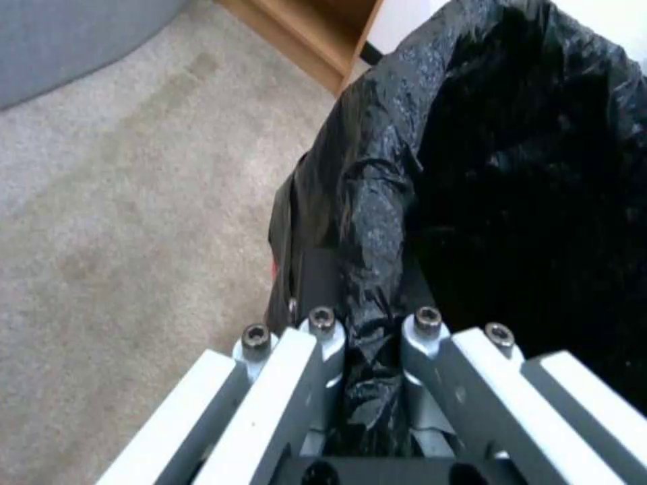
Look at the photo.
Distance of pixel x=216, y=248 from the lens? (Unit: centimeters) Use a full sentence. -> Relative to the camera, pixel x=216, y=248 sits at a depth of 50.0 centimeters.
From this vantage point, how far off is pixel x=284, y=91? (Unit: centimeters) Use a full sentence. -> Relative to the camera, pixel x=284, y=91 sits at a depth of 80.9 centimeters.
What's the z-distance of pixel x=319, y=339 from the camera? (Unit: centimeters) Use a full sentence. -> The range from the camera to pixel x=319, y=339 is 9.3 centimeters.
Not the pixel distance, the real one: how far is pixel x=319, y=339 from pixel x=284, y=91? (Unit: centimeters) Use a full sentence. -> Pixel x=319, y=339 and pixel x=284, y=91 are 78.2 centimeters apart.
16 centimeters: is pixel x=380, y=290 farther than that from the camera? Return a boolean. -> false
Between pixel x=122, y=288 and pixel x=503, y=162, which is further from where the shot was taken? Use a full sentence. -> Between pixel x=503, y=162 and pixel x=122, y=288, the object deeper in the scene is pixel x=122, y=288.
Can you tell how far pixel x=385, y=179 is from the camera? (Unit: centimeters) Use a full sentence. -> The distance from the camera to pixel x=385, y=179 is 11.1 centimeters.
